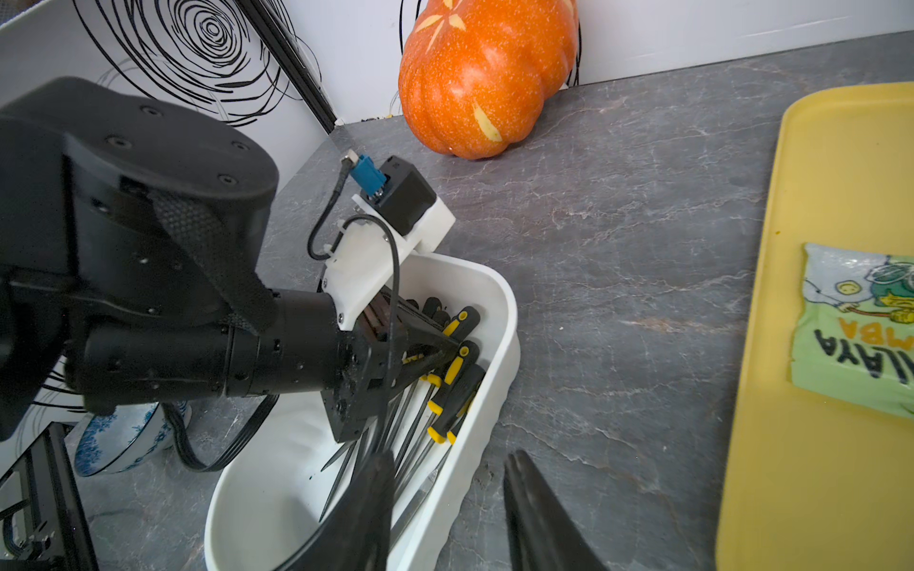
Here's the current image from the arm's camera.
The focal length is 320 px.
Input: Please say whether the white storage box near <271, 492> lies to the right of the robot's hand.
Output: No
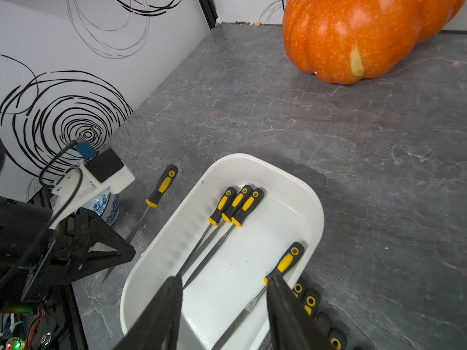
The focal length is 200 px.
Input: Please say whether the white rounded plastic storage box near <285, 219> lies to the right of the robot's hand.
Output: Yes
